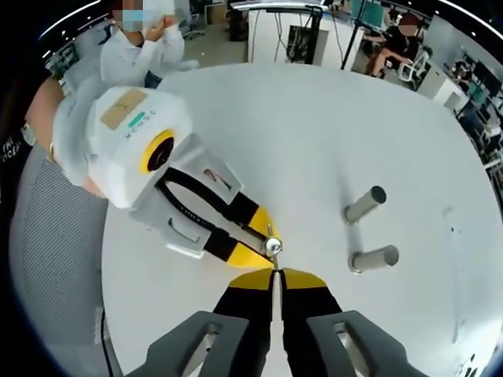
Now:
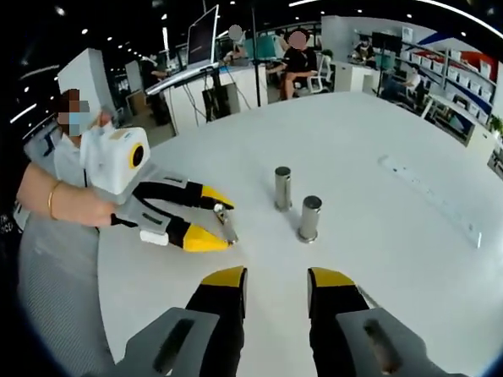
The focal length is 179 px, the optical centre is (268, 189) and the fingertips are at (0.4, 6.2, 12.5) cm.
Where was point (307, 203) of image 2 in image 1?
[387, 256]
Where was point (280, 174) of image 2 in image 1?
[374, 197]
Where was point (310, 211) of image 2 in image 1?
[383, 265]
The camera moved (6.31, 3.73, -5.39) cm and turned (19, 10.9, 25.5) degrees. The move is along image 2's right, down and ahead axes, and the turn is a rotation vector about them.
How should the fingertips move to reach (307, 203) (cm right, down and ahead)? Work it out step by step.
Same point in image 1: (387, 256)
Lens distortion: too large to triangulate
Estimated depth ≈ 17.9 cm
Right of the camera = (x − centre x) × depth / focal length = (307 − 268) × 17.9 / 179 = 3.9 cm
Down from the camera = (y − centre y) × depth / focal length = (203 − 189) × 17.9 / 179 = 1.4 cm
From the fingertips = (right, down, depth) − fingertips = (3.9, 1.4, 17.9) − (0.4, 6.2, 12.5) = (3.5, -4.8, 5.4) cm
Between the fingers? no
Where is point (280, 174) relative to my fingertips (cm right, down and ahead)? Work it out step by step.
Same point in image 1: (374, 197)
Lens distortion: too large to triangulate
Estimated depth ≈ 21.3 cm
Right of the camera = (x − centre x) × depth / focal length = (280 − 268) × 21.3 / 179 = 1.4 cm
Down from the camera = (y − centre y) × depth / focal length = (174 − 189) × 21.3 / 179 = -1.8 cm
From the fingertips = (right, down, depth) − fingertips = (1.4, -1.8, 21.3) − (0.4, 6.2, 12.5) = (1.0, -8.0, 8.8) cm
Between the fingers? no
